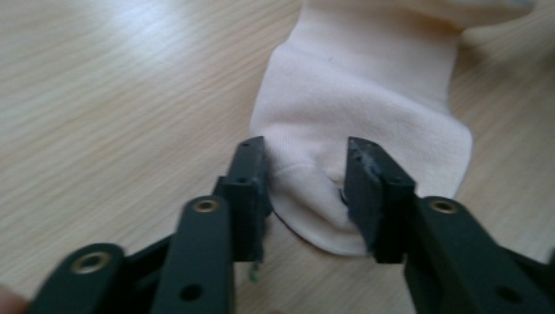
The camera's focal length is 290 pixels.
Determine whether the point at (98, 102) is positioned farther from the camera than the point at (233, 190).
Yes
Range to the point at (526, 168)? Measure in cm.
Approximately 11.9 cm
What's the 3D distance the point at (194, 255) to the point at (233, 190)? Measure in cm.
Approximately 2.1 cm
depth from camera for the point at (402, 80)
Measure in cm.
Approximately 13.6 cm
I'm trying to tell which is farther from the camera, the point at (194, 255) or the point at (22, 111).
The point at (22, 111)
